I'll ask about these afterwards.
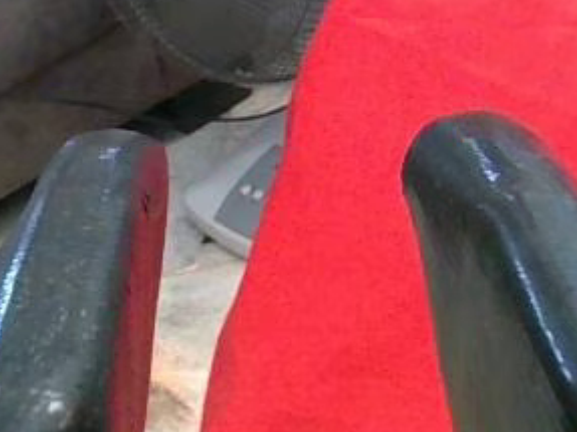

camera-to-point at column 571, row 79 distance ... 35.3 cm
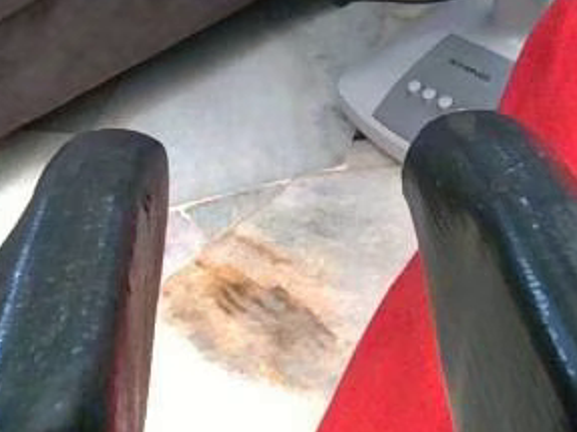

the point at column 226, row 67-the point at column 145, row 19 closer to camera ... The point at column 145, row 19
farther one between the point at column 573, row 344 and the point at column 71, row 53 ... The point at column 71, row 53
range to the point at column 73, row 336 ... 6.2 cm
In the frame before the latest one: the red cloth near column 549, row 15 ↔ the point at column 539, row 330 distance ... 32.5 cm
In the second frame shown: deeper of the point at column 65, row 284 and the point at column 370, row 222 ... The point at column 370, row 222
